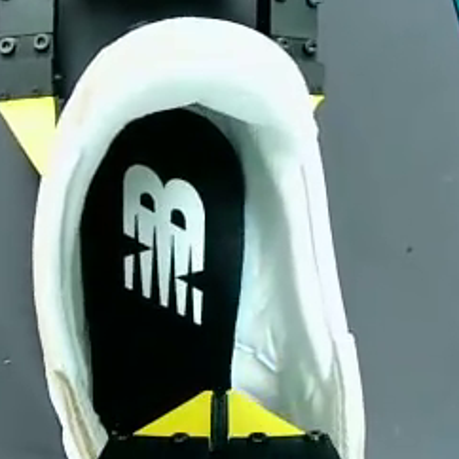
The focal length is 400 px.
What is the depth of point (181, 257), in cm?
14.4
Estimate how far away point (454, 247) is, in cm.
22.2
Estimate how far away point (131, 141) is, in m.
0.132
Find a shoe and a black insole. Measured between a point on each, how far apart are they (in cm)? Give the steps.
Shoe: at (184, 268), depth ≈ 14.5 cm
Black insole: at (164, 211), depth ≈ 14.0 cm
Gap in the image plane ≈ 2.2 cm
Depth gap = 14.5 - 14.0 = 0.5 cm
Straight-line distance = √(gap in the image plane² + depth gap²) = √(2.2² + 0.5²) = 2.3 cm
